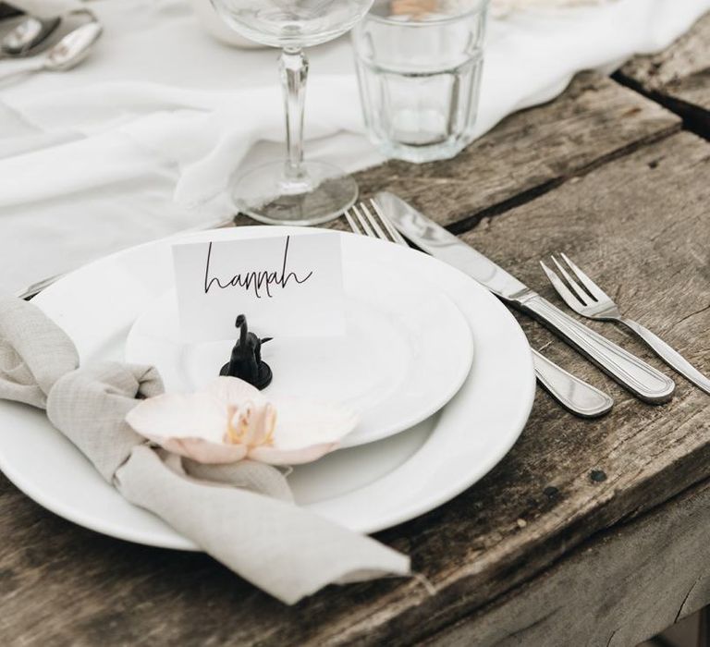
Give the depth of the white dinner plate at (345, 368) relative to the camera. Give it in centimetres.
Roughly 79.2 centimetres.
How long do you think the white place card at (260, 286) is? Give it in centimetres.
Roughly 8.5 centimetres.
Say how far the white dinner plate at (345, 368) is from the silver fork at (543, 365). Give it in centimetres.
Roughly 11.4 centimetres.
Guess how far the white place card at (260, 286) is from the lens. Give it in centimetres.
Roughly 79.1 centimetres.
